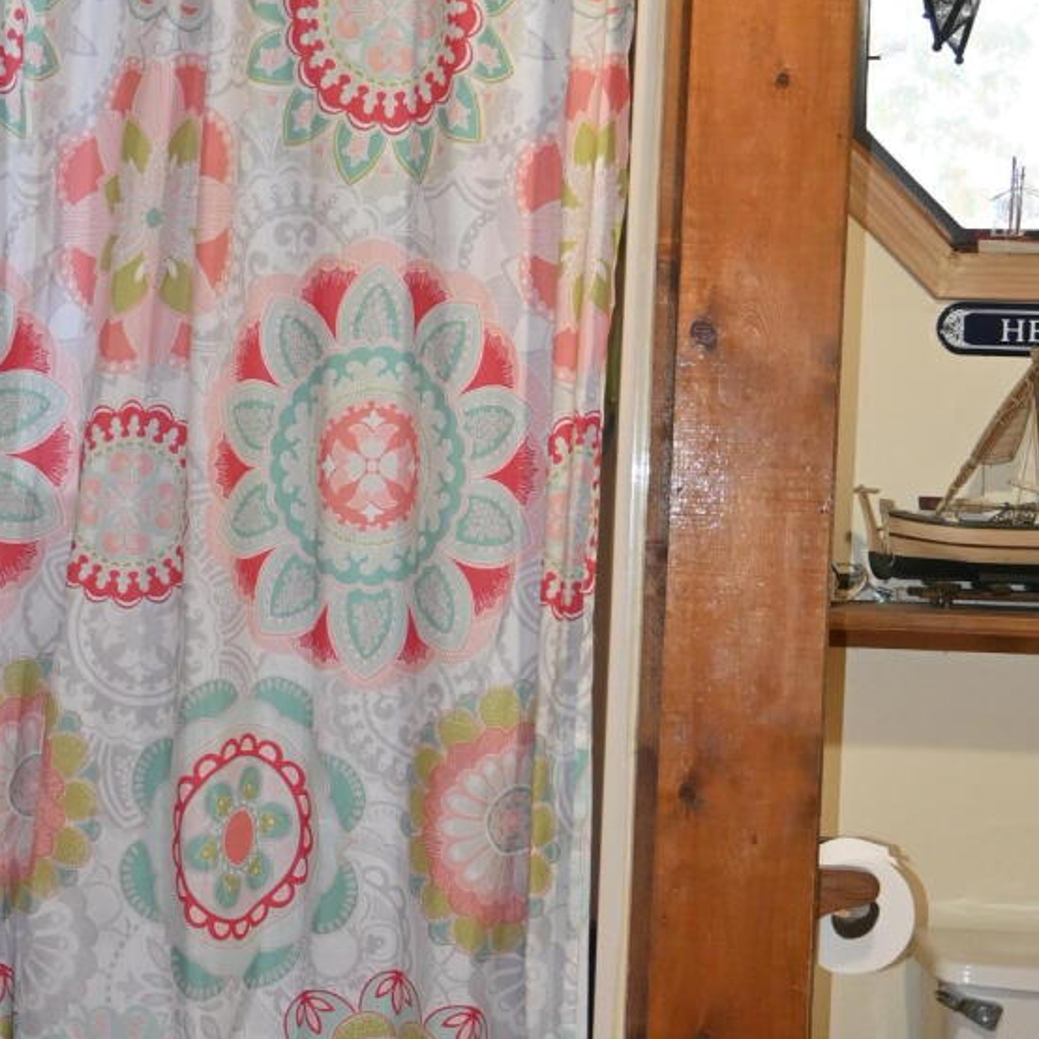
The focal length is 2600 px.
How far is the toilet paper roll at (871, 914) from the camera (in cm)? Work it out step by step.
Opposite edges: (862, 837), (862, 975)
Physical span ≈ 13.3 cm
Span in the image = 975 - 837 = 138 px
Distance from the camera = focal length * physical span / span in the image = 2600 * 13.3 / 138 = 250.6 cm
